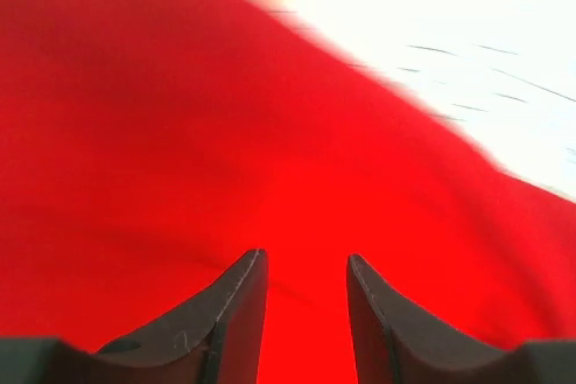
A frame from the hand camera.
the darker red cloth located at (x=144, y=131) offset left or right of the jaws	2.8 inches to the left.
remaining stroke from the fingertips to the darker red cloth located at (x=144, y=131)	2.8 inches.
